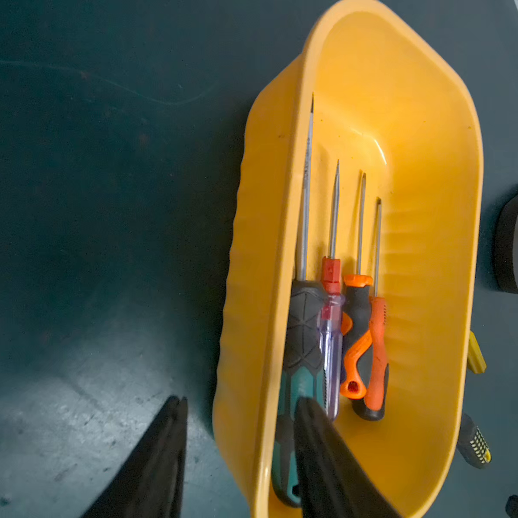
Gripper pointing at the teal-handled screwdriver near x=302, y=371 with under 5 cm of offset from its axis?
yep
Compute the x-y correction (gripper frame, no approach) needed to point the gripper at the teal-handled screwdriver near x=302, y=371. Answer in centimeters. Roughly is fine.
right: 3; down: 2
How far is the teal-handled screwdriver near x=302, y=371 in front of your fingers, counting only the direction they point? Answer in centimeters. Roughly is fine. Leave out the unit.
4
